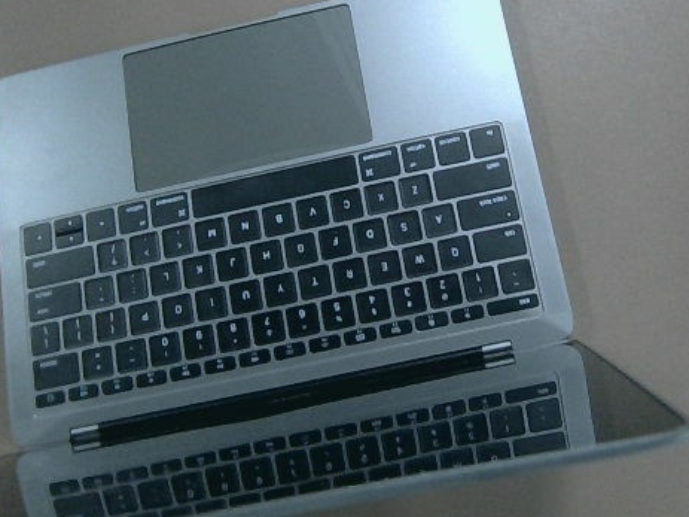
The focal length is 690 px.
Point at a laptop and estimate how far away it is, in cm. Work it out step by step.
Pixel: (283, 289)
Opposite edges: (5, 320), (546, 209)
Size in the image = √((546 − 5)² + (320 − 209)²) = 552 px
Actual size ≈ 30.2 cm
Depth = focal length × actual size / size in the image = 690 × 30.2 / 552 = 37.8 cm
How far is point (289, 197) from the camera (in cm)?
37.4
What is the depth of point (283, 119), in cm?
38.4
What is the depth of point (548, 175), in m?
0.373
